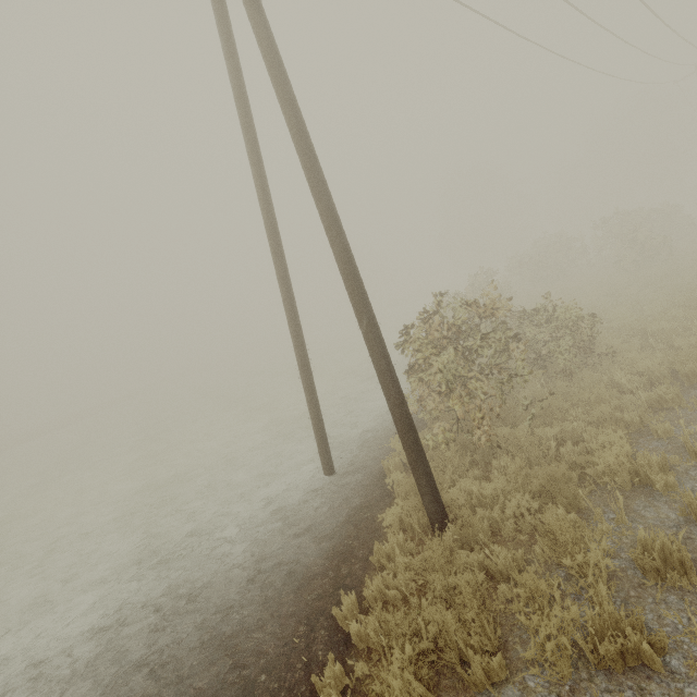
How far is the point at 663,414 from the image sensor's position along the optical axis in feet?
19.8

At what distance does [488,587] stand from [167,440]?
19.5 m

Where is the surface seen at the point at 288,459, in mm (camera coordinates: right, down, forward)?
(-1820, 3328, 10492)

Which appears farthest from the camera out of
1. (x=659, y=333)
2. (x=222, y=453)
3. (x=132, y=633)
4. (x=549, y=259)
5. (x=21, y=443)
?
(x=21, y=443)

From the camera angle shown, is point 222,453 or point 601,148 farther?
point 601,148

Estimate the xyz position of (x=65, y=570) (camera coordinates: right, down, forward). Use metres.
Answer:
(-6.84, 5.37, 8.44)

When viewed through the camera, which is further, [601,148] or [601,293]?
[601,148]

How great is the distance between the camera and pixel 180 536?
8.10 m

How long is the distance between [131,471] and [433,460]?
14.5 meters

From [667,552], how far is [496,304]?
14.5ft

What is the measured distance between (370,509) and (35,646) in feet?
20.4

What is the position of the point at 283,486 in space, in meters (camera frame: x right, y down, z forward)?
(-1.63, 3.46, 8.76)

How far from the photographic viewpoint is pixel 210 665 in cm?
442

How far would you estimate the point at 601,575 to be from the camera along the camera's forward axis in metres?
3.69

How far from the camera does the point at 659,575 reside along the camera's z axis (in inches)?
134

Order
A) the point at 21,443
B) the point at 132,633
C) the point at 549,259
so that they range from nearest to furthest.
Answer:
the point at 132,633, the point at 549,259, the point at 21,443

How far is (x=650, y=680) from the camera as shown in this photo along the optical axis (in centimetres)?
274

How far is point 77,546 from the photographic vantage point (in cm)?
959

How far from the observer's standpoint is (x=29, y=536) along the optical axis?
11625 millimetres

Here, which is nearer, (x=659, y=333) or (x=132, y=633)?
(x=132, y=633)

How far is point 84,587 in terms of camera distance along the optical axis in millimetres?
7359
